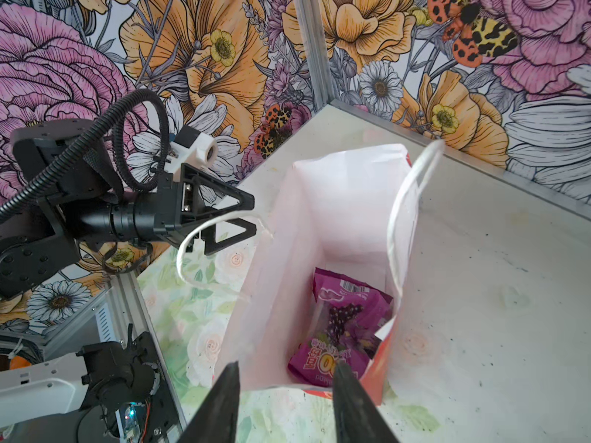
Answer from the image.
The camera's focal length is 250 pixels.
Q: How far into the scene is the surface at (68, 316), counting from the camera?
A: 24.4 inches.
Q: Farther one, the surface at (158, 324) or the surface at (203, 146)?
A: The surface at (158, 324).
Q: Measure how far the surface at (68, 316) and the surface at (454, 384) are from each other.
A: 34.4 inches.
Q: need distance the surface at (203, 146) to the surface at (504, 223)
A: 19.6 inches.
Q: closest to cam between the surface at (504, 223) and the surface at (224, 97)?
A: The surface at (504, 223).
Q: is the camera less than 30 inches away from the surface at (454, 384)
True or false?
A: True.
Q: distance from camera to the surface at (385, 79)?
A: 23.4 inches.
